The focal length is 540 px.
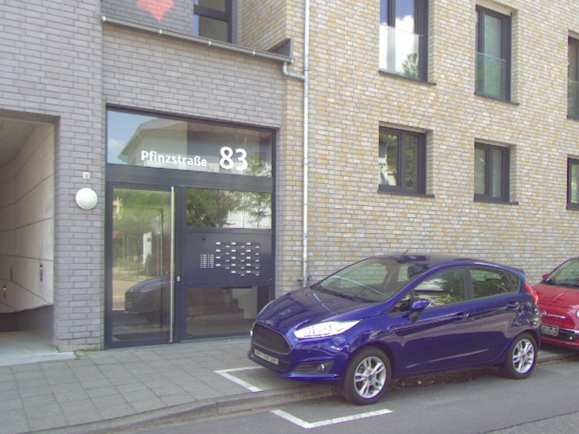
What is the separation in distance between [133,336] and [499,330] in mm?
5002

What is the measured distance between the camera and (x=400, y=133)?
419 inches

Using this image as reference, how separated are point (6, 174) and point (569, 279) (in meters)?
12.4

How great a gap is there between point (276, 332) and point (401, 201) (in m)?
5.33

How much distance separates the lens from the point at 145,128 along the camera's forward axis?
9598 mm

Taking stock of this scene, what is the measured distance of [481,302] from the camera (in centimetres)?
631

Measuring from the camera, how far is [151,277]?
9.76 meters

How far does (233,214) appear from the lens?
10.9 metres

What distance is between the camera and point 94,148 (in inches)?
287

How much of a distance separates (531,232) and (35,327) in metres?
10.6

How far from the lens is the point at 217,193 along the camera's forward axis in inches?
455

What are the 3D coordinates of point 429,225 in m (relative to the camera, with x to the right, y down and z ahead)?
(2.75, 0.18, 10.62)

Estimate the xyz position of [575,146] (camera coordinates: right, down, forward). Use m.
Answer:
(6.97, -1.64, 13.33)

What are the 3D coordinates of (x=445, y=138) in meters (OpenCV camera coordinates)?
(3.16, -1.51, 11.01)

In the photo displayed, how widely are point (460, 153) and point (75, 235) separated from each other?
7.70 meters

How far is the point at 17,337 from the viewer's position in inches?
304

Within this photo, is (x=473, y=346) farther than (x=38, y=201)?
No

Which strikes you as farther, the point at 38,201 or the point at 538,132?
the point at 538,132

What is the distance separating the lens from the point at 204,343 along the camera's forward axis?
772cm

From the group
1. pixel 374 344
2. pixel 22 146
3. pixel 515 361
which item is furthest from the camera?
pixel 22 146

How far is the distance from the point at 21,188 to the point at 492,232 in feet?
32.3

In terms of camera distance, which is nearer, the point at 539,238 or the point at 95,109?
the point at 95,109

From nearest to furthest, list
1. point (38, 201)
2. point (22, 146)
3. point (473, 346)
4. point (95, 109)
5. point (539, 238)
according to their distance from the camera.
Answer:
point (473, 346) → point (95, 109) → point (38, 201) → point (22, 146) → point (539, 238)
